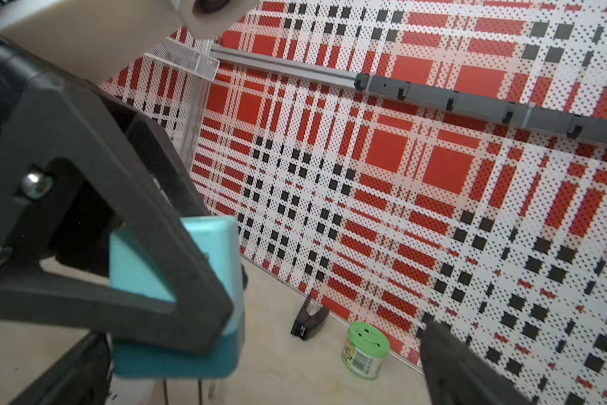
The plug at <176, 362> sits 26mm from the gripper's fingertips.
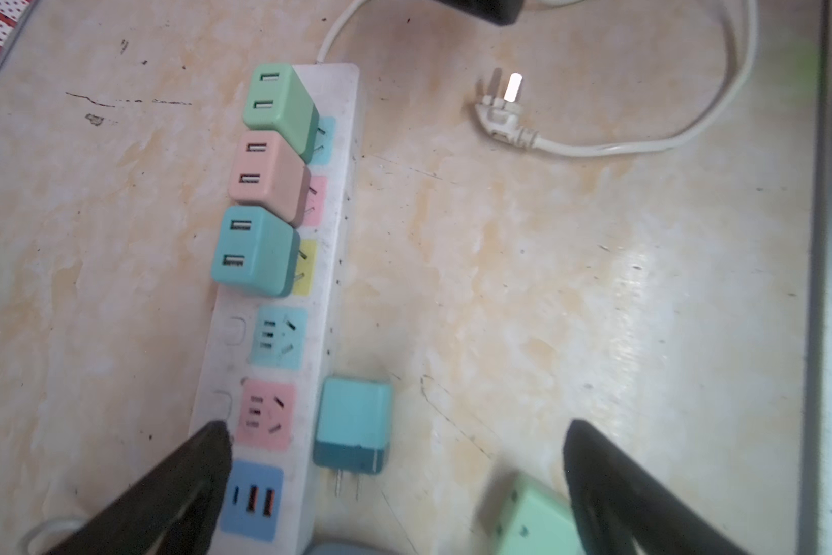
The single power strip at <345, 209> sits 163mm from the gripper's fingertips.
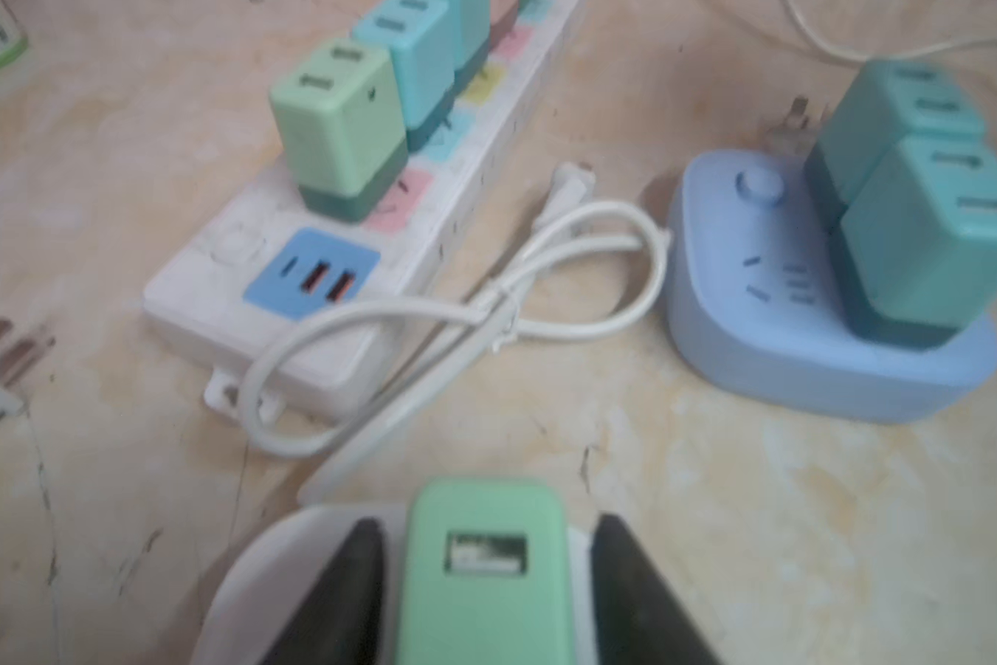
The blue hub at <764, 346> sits 112mm from the gripper's fingertips.
